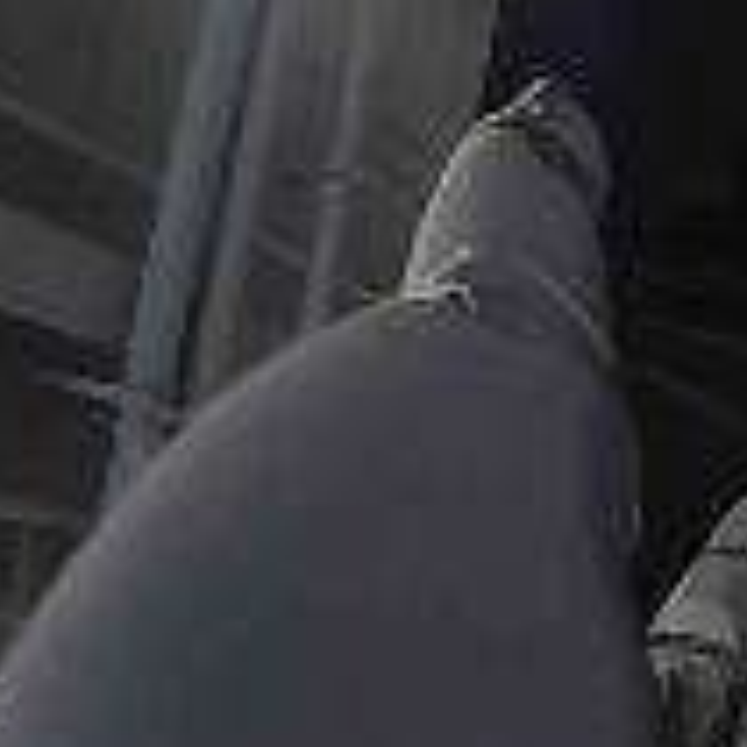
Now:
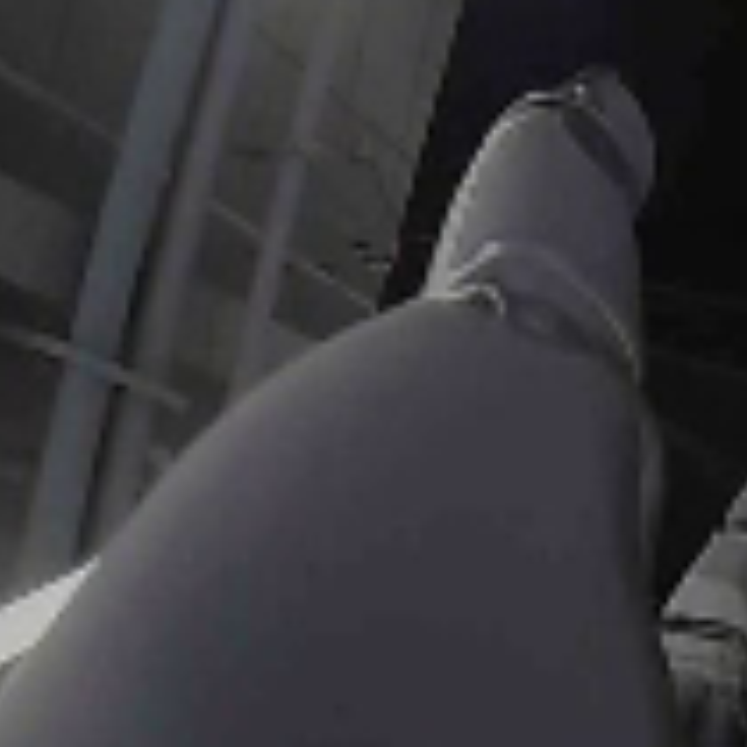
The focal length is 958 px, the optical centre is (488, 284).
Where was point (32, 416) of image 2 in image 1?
[89, 463]
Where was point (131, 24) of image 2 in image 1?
[166, 64]
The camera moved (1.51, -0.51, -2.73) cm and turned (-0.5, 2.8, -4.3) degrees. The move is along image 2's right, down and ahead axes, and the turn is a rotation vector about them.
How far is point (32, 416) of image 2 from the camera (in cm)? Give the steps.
Same point in image 1: (89, 463)
Lens distortion: too large to triangulate
Depth ~ 254.9 cm
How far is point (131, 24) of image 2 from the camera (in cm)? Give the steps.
Same point in image 1: (166, 64)
Lens distortion: too large to triangulate
Depth ~ 256.3 cm
